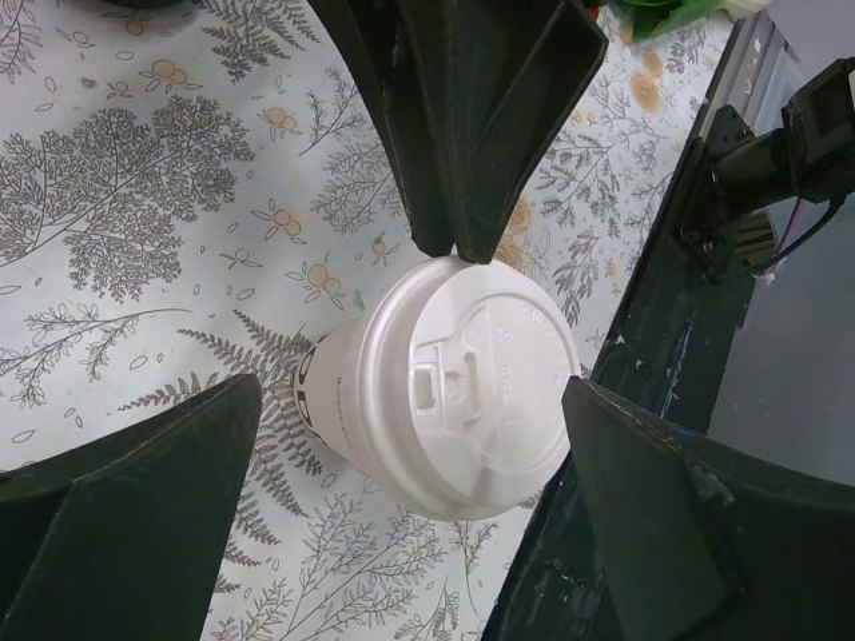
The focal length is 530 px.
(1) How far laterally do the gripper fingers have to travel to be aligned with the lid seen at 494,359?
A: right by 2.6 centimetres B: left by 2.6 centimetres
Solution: A: right by 2.6 centimetres
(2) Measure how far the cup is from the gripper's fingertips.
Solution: 0.7 centimetres
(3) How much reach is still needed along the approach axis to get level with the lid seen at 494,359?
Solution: 1.6 centimetres
